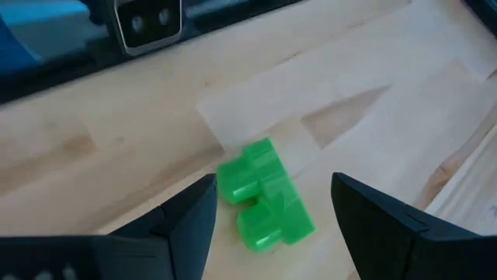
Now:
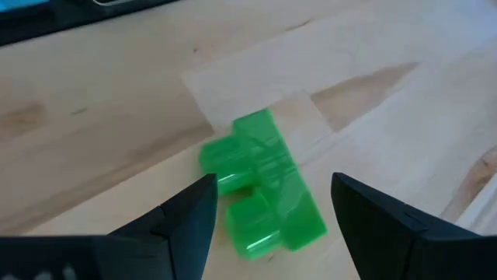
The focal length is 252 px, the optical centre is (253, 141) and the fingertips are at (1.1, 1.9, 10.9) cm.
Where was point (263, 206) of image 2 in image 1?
[265, 211]
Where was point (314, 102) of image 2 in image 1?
[303, 124]
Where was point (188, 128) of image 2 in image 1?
[203, 149]
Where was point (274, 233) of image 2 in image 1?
[275, 232]
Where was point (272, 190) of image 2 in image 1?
[272, 198]
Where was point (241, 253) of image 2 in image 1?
[250, 249]
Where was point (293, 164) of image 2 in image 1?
[288, 177]
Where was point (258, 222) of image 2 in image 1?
[262, 223]
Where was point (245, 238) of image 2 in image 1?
[253, 237]
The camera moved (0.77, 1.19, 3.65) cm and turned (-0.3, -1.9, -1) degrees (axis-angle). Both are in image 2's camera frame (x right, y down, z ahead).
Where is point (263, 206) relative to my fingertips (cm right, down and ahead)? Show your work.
Same point in image 1: (265, 211)
Lens distortion: small
Corrected for the turn = (265, 211) rotated by (0.3, 1.9, 1) degrees = (272, 210)
Parallax in x = 272 - 263 = 9 px, too small to triangulate
Depth ≈ 11.4 cm
Right of the camera = (x - centre x) * depth / focal length = (263 - 253) * 11.4 / 252 = 0.5 cm
Down from the camera = (y - centre y) * depth / focal length = (206 - 141) * 11.4 / 252 = 2.9 cm
From the fingertips = (right, down, depth) - fingertips = (0.5, 2.9, 11.4) - (1.1, 1.9, 10.9) = (-0.6, 1.0, 0.5) cm
If I closed now, would that point be between the fingertips? maybe
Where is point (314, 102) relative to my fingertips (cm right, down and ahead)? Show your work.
Same point in image 1: (303, 124)
Lens distortion: small
Corrected for the turn = (303, 124) rotated by (0.3, 1.9, 1) degrees = (312, 124)
Parallax in y = 124 - 102 = 22 px
Pixels from centre = 124 - 141 = -17 px
Depth = (focal length * move down - pixels from centre * move ahead) / parallax = (252 * 1.19 - (-17) * 3.65) / 22 = (299.88 - (-62.05)) / 22 = 361.93 / 22 = 16.5 cm
Right of the camera = (x - centre x) * depth / focal length = (314 - 253) * 16.5 / 252 = 4.0 cm
Down from the camera = (y - centre y) * depth / focal length = (102 - 141) * 16.5 / 252 = -2.6 cm
From the fingertips = (right, down, depth) - fingertips = (4.0, -2.6, 16.5) - (1.1, 1.9, 10.9) = (2.9, -4.5, 5.6) cm
If I closed now, would that point be between the fingertips? no
